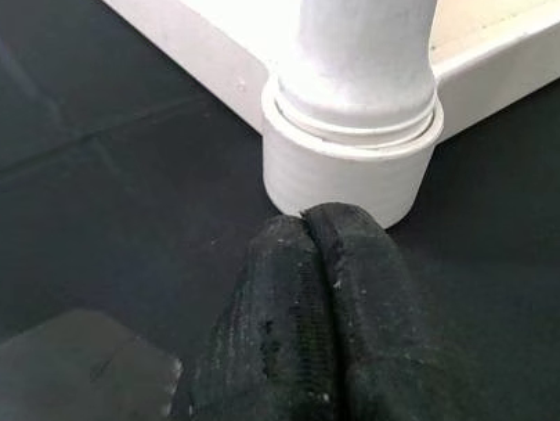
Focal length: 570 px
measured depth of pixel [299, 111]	15.2 centimeters
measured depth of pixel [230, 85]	20.9 centimeters
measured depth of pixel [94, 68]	24.4 centimeters
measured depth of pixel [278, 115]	15.8 centimeters
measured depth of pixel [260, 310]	6.7 centimeters
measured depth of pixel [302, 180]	16.4 centimeters
